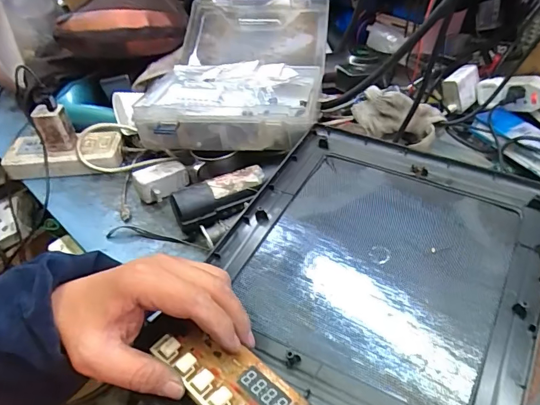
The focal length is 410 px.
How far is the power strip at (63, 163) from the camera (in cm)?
60.1
